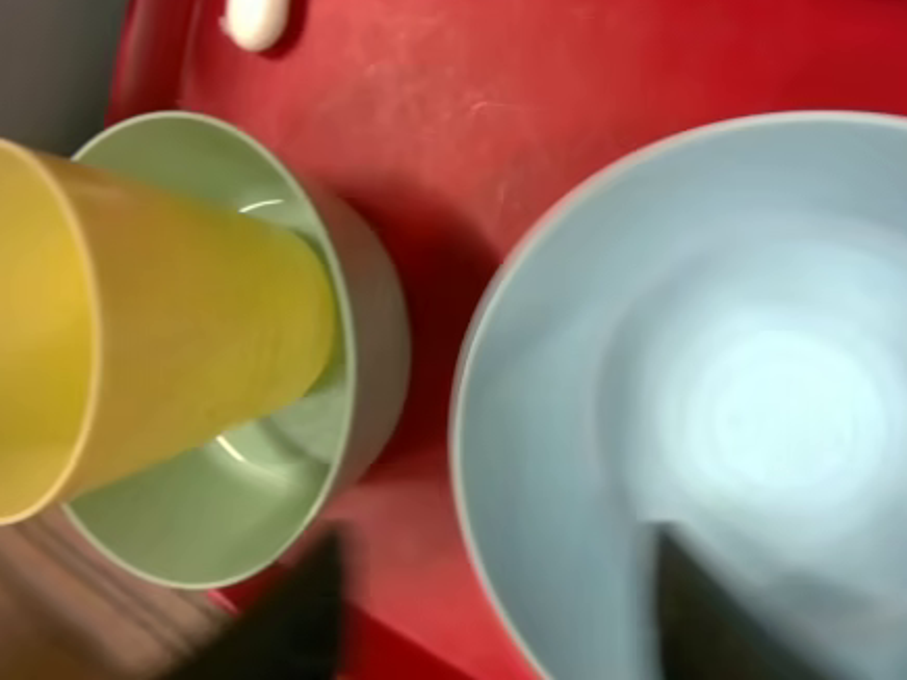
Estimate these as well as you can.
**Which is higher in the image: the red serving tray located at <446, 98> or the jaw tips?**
the red serving tray located at <446, 98>

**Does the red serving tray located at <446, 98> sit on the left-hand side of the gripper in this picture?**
yes

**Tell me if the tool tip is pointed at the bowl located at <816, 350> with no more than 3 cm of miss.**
no

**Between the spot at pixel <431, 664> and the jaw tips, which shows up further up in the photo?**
the jaw tips

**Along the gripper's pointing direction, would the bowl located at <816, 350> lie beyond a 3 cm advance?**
yes

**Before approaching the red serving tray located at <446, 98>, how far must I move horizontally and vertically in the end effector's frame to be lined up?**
1.5 cm to the left, then 4.5 cm up

